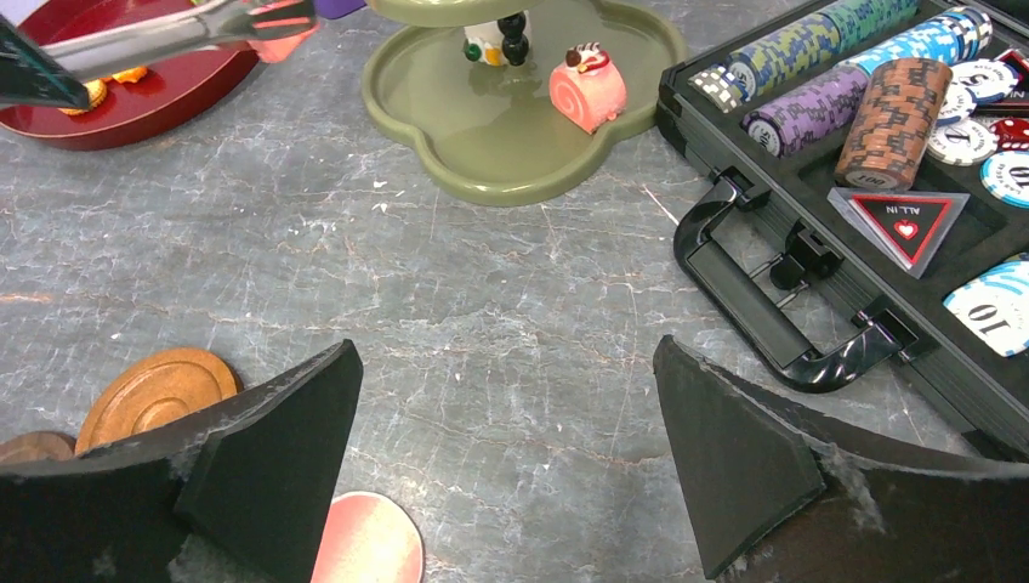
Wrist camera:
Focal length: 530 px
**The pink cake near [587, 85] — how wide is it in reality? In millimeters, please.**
58 mm.

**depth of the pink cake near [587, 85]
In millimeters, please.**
385 mm.

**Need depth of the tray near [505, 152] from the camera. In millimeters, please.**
418 mm.

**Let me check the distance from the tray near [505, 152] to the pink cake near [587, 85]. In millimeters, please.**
81 mm.

